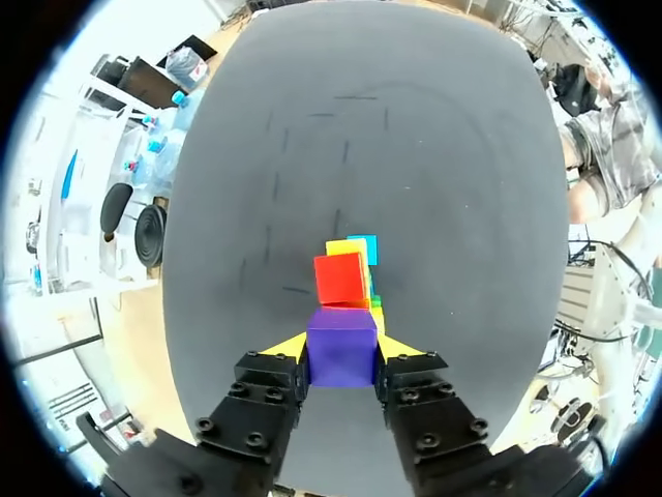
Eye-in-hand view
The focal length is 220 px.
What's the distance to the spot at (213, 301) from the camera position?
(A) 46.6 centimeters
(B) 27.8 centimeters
B
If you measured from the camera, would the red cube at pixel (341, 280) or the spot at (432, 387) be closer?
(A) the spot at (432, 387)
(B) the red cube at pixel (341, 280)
A
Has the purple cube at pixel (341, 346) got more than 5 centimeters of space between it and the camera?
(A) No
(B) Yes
B
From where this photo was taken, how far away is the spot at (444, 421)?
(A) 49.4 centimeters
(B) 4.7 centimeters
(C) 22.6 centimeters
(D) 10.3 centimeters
B
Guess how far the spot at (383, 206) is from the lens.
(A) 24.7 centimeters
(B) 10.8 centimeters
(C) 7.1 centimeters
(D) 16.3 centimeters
A
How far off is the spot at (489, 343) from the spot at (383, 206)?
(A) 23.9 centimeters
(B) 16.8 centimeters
A
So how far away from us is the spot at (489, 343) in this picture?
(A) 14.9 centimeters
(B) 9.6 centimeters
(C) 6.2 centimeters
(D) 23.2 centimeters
D
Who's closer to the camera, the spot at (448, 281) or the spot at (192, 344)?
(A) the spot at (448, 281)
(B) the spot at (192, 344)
A
